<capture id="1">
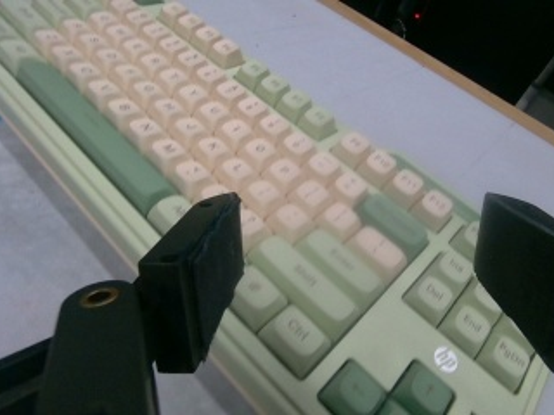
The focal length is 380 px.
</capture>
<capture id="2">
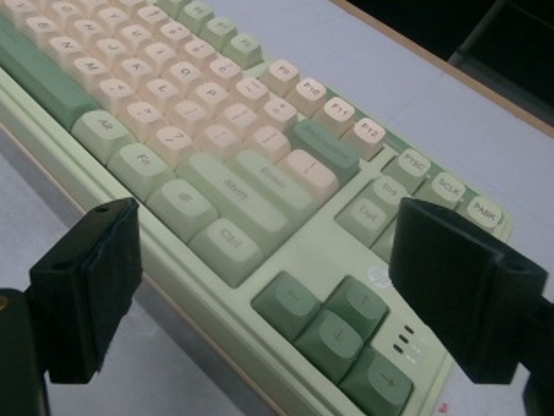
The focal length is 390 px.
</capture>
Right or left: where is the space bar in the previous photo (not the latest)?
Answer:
left
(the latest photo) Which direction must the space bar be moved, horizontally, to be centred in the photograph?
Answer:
right
